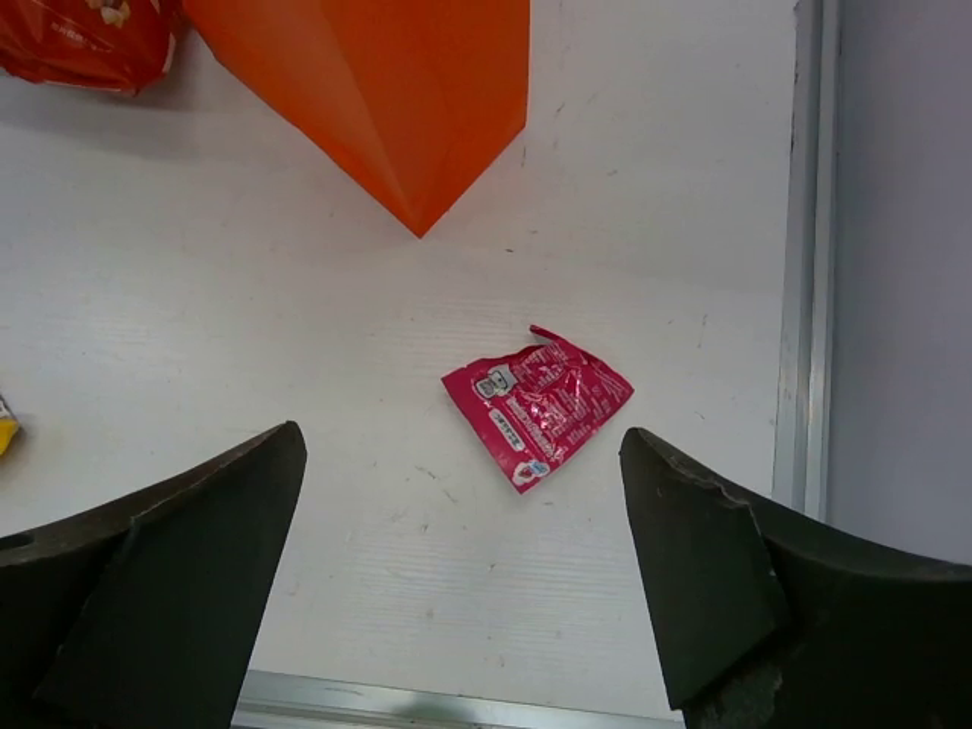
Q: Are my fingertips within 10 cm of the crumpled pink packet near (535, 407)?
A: no
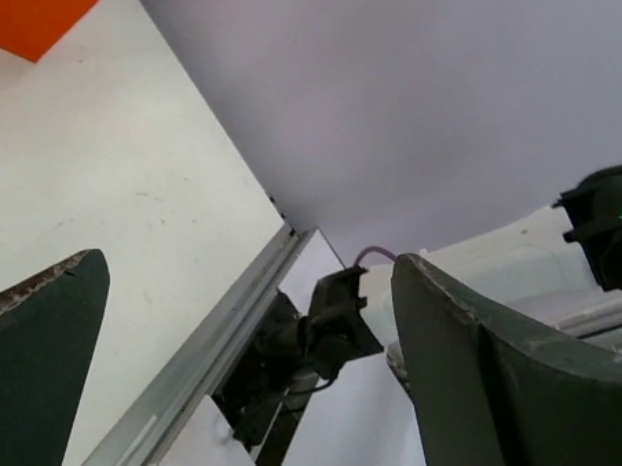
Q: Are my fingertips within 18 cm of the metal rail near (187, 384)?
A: no
